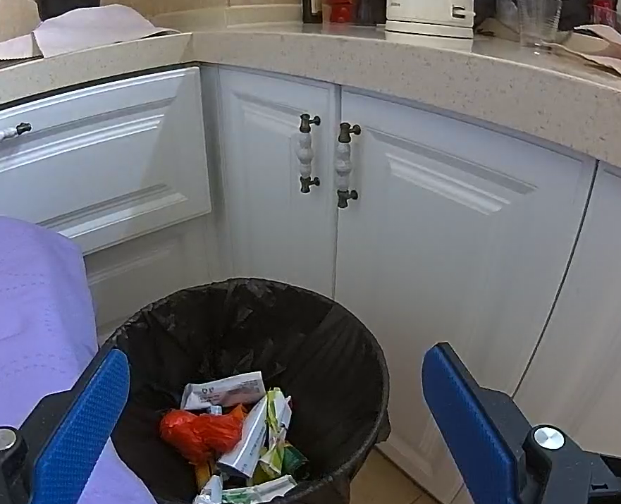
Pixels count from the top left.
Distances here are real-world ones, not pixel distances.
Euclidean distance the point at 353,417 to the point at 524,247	23.9 cm
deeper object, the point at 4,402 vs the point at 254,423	The point at 254,423
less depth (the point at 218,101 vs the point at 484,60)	The point at 484,60
